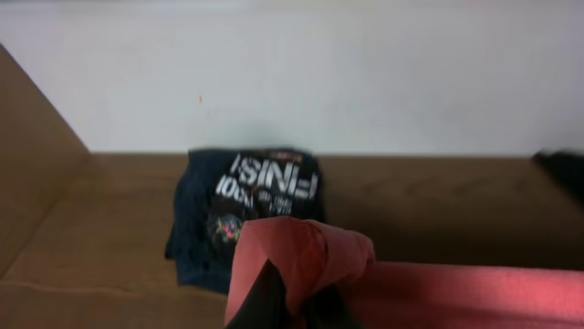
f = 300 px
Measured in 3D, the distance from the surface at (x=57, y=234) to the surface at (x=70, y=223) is 3.1cm.
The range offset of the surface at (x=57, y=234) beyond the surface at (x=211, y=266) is 10.1cm.
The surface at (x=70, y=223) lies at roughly 63.7cm from the camera.
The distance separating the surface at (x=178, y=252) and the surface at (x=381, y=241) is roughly 38.0cm.
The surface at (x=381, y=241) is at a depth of 57.5cm.
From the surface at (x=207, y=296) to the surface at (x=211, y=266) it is 5.7cm.
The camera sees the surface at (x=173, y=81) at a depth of 60.1cm.
